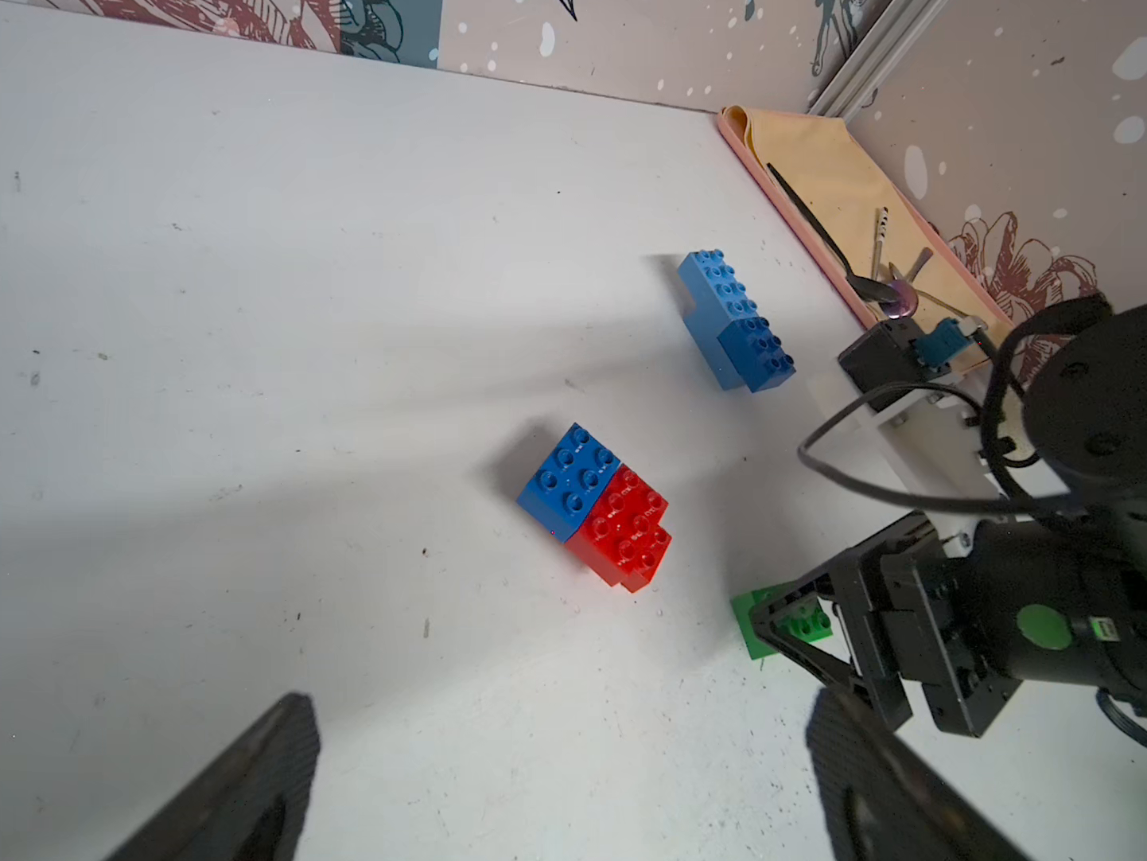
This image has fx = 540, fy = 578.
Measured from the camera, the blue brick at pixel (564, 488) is 268 mm away.
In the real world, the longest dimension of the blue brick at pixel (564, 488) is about 51 mm.
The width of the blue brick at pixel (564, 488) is 32 mm.
